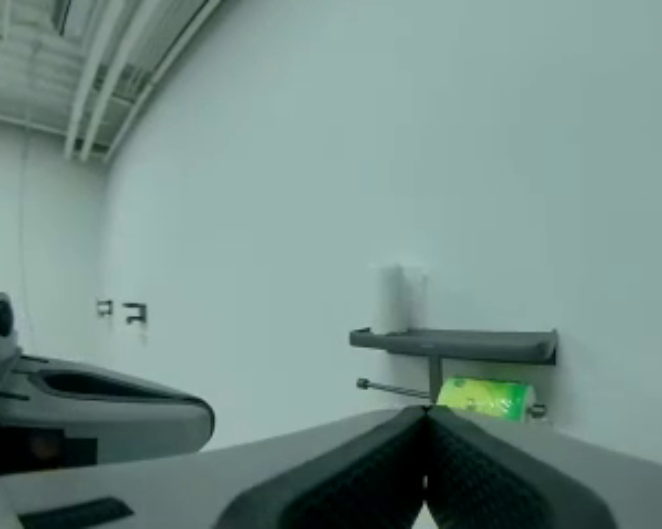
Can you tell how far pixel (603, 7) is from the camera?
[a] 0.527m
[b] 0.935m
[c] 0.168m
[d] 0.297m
d
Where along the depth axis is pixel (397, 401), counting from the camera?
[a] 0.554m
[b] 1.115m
a
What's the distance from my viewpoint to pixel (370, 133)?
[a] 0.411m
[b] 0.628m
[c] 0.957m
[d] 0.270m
b
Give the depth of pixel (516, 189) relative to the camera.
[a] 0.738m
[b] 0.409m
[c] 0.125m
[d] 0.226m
b
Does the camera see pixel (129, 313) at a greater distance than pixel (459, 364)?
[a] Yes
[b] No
a
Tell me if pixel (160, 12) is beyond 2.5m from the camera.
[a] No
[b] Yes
a
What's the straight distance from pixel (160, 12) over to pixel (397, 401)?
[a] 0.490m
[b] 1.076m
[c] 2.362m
c
